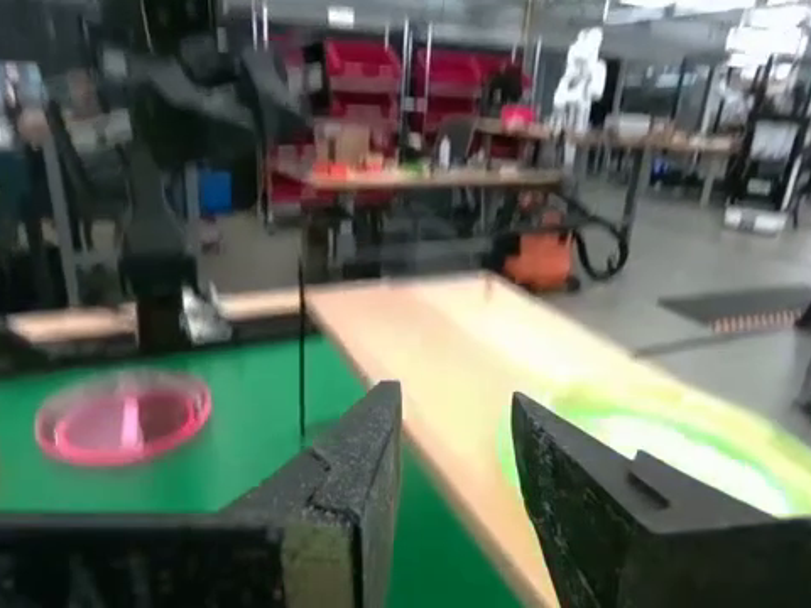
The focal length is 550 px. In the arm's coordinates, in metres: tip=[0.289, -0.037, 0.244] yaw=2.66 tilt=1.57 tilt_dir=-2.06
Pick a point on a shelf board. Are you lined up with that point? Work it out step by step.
Shelf board: at (462, 353)
Spot straight below the gripper: below the image
Error right in the image ~ 0.039 m
Error up in the image ~ 0.255 m
Image right, in the arm's axes = (cos(yaw), sin(yaw)) = (cos(2.66), sin(2.66)) = (-0.886, 0.463)
Image up, in the arm's axes = (-sin(yaw), cos(yaw)) = (-0.463, -0.886)
Move = error right * image right + error up * image up = 0.039 * (-0.886, 0.463) + 0.255 * (-0.463, -0.886) = (-0.153, -0.208) m
New position = tip + move = (0.289, -0.037) + (-0.153, -0.208) = (0.136, -0.245) m
Distance to move = sqrt((-0.153)**2 + (-0.208)**2) = 0.258 m
Lined up (within 0.02 m)? 0.258 >= 0.02, so no
